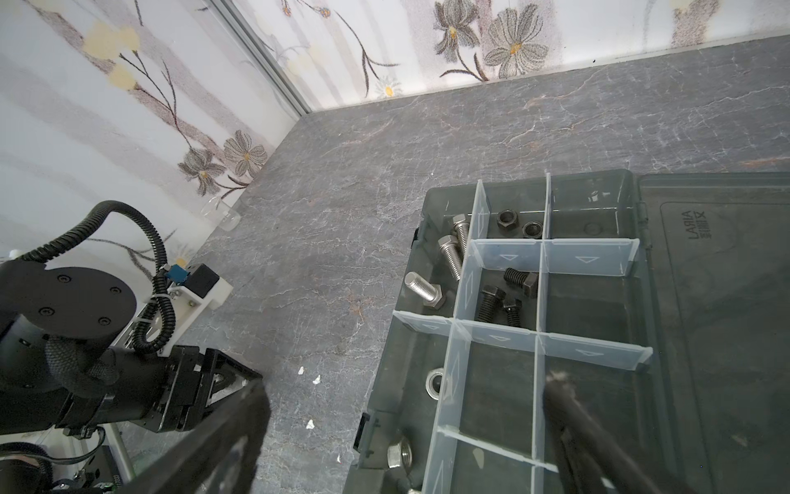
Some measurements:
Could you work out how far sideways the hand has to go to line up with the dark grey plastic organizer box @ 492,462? Maybe 7.0 centimeters right.
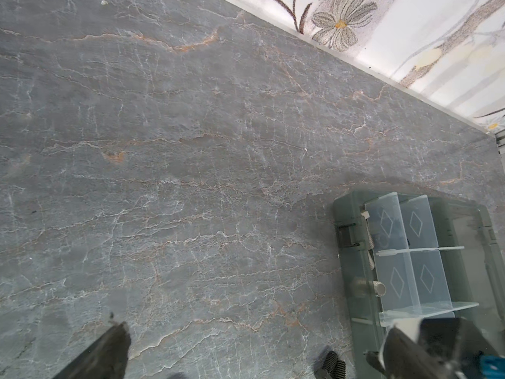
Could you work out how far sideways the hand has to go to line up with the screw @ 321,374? Maybe 7.4 centimeters right.
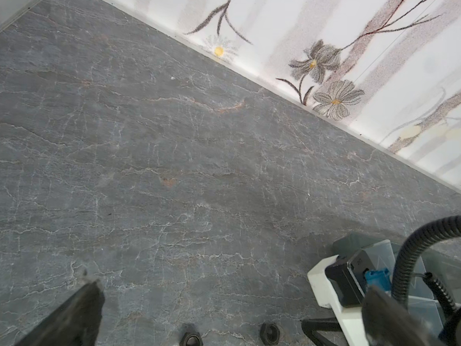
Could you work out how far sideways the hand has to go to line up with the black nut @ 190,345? Maybe 4.0 centimeters left.
